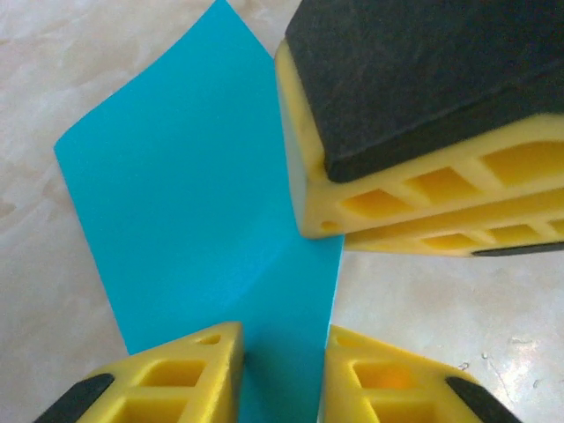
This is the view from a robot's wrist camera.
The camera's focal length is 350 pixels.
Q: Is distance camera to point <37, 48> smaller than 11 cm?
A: no
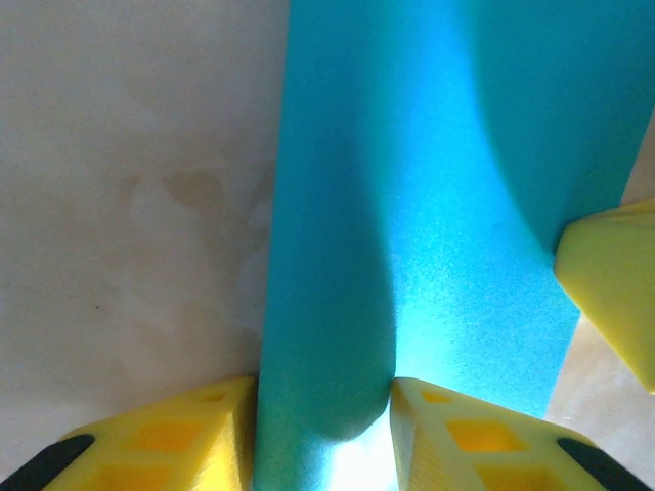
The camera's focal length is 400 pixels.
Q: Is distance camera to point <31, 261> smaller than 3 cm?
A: no
